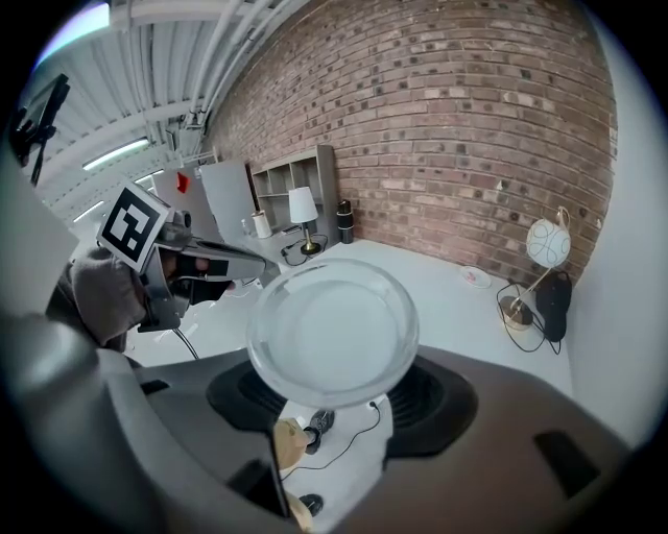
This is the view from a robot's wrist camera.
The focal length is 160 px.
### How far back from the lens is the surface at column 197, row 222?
Around 1193 mm.

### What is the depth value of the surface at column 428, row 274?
Around 644 mm.

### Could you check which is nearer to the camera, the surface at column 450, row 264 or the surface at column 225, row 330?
The surface at column 225, row 330.

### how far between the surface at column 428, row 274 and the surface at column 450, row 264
Around 168 mm.

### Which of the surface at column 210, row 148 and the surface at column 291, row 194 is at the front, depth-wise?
The surface at column 291, row 194.

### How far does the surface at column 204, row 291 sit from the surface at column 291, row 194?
Around 727 mm.

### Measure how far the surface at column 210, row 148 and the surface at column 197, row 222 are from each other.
Around 2129 mm.

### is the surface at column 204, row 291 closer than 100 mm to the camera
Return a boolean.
False

